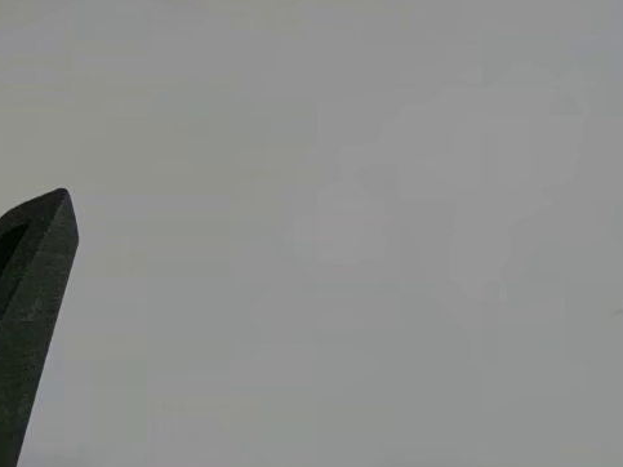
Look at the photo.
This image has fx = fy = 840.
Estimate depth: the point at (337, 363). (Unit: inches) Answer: Relative to the camera, the point at (337, 363) sits at a depth of 10.2 in.
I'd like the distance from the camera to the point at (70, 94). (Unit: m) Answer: The range from the camera to the point at (70, 94) is 0.379 m.
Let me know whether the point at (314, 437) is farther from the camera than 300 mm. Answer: nope
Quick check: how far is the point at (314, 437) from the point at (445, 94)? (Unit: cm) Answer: The point at (445, 94) lies at a distance from the point at (314, 437) of about 21.2 cm.
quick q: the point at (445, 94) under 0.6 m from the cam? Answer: yep
